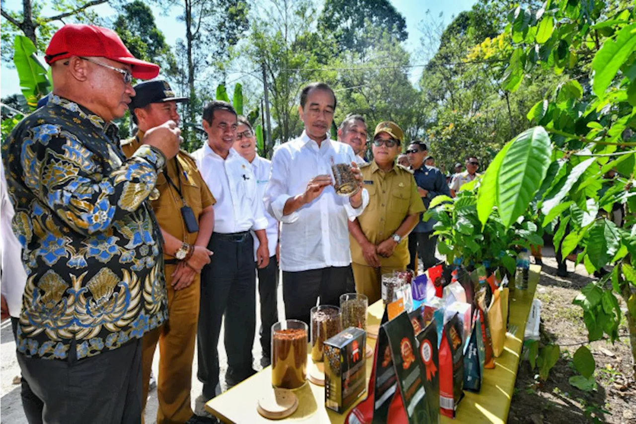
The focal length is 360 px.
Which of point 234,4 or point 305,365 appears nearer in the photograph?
point 305,365

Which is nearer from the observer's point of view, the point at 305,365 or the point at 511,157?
the point at 511,157

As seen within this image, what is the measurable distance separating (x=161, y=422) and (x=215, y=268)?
0.91 meters

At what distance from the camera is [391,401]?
92 centimetres

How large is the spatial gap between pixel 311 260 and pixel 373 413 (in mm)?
1429

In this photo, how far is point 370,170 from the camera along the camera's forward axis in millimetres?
3119

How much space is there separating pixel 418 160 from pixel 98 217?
169 inches

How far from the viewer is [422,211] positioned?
3043 mm

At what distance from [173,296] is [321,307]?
3.37ft

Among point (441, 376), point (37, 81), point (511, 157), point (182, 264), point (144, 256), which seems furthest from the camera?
point (37, 81)

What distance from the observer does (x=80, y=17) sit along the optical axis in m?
11.3

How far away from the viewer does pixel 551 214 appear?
95 cm

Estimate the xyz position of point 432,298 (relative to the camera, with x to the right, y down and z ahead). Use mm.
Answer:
(470, 357, 1469)

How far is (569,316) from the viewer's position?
3.75 m

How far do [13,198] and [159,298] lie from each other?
2.02 ft

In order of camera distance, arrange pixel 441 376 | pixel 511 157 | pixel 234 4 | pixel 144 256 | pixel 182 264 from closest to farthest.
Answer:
pixel 511 157
pixel 441 376
pixel 144 256
pixel 182 264
pixel 234 4

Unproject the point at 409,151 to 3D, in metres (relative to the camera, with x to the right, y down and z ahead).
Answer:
(1.26, -0.83, 4.89)

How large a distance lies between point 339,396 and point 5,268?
181 centimetres

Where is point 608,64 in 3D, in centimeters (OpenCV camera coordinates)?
(49, -25, 60)

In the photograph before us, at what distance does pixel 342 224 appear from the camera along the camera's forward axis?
2.40 metres

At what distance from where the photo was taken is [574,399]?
8.02 feet

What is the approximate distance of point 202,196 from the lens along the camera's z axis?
7.45 feet

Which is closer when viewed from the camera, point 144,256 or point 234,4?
point 144,256
